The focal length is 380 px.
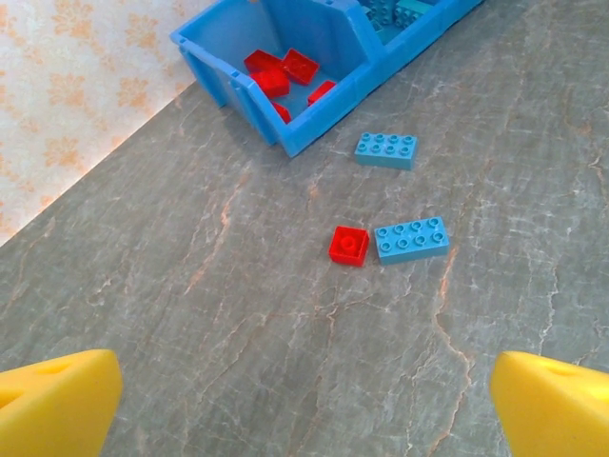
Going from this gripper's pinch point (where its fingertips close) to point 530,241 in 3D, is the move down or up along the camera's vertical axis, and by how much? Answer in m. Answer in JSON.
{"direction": "up", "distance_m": 0.024}

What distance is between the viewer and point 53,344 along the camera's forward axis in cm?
43.2

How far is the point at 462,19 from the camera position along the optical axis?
1.704ft

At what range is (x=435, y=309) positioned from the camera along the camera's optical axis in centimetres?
33.0

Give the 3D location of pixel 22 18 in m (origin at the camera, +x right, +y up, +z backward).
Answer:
(-0.351, 0.267, -0.471)

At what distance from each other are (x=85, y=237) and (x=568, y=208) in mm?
570

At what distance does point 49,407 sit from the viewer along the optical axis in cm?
6.9

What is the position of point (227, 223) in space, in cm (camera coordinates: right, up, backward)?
(-8.6, 0.7, -45.0)

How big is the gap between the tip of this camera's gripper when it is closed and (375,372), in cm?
24.8

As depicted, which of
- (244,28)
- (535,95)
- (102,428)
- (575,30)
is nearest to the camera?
(102,428)

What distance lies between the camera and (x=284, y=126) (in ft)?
1.359

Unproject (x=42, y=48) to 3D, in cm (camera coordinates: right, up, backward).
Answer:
(-34.5, 24.3, -49.7)

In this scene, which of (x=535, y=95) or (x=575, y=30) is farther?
(x=575, y=30)

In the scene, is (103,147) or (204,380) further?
(103,147)

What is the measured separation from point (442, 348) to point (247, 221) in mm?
249

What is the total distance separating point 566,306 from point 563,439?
28.6 cm

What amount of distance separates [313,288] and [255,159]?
0.671ft

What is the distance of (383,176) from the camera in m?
0.420

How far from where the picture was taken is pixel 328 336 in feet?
1.131

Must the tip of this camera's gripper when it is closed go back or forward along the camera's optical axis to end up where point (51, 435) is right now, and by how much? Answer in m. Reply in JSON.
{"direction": "back", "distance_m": 0.024}

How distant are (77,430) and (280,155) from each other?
42.9 cm

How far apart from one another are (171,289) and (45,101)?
347 mm

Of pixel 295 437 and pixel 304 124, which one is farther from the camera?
pixel 304 124

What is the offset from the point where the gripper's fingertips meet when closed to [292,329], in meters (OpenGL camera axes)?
(-0.008, -0.061, -0.264)

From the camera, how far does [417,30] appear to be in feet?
1.483

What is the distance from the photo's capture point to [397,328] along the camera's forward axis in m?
0.331

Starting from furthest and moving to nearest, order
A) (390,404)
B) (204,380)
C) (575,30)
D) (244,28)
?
1. (244,28)
2. (575,30)
3. (204,380)
4. (390,404)
